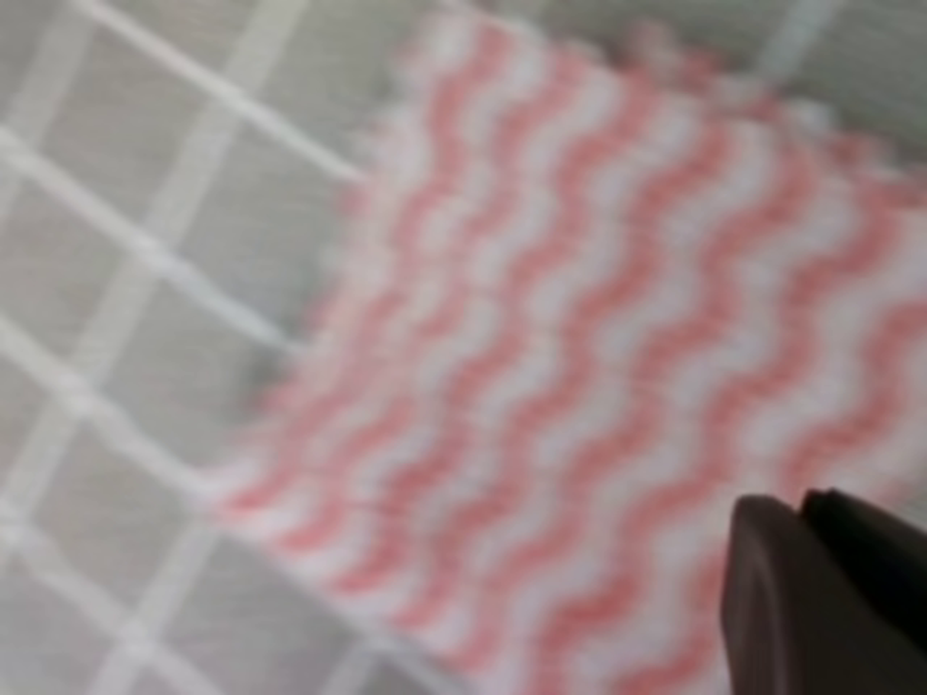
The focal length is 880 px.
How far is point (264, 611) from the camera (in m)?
0.203
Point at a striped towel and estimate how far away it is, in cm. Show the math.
Position in the image: (629, 303)
Opposite edges: (346, 258), (829, 484)
Size in pixels = sqrt((829 - 346)^2 + (484 - 258)^2) = 533 px
Actual size ≈ 10.4 cm
Depth = focal length * actual size / size in pixels = 880 * 10.4 / 533 = 17.2 cm
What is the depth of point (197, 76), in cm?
19.2
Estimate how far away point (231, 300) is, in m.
0.196
